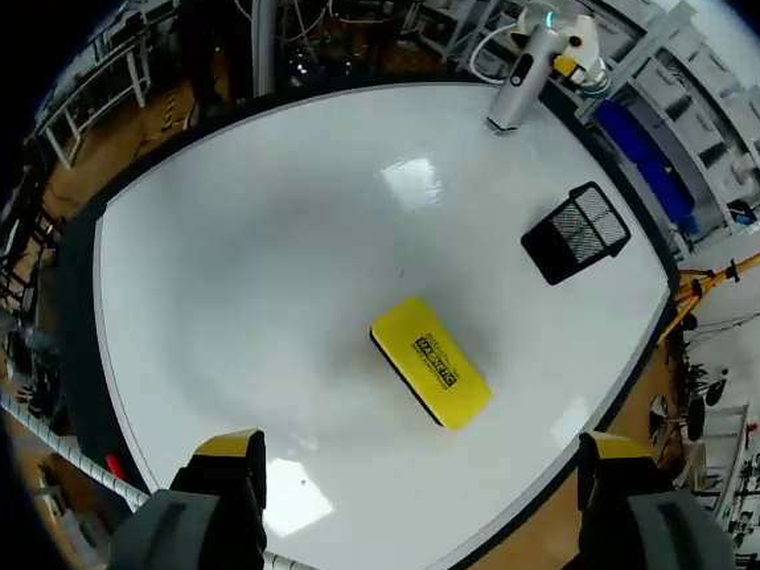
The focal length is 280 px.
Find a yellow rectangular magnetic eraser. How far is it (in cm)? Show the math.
Pixel: (419, 348)
Opposite edges: (391, 310), (471, 417)
Span in the image = sqrt((471 - 391)**2 + (417 - 310)**2) = 134 px
Physical span ~ 10.8 cm
Distance from the camera = focal length * physical span / span in the image = 280 * 10.8 / 134 = 22.6 cm
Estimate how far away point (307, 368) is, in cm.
21.4
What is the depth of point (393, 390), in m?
0.23
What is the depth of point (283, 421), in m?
0.20
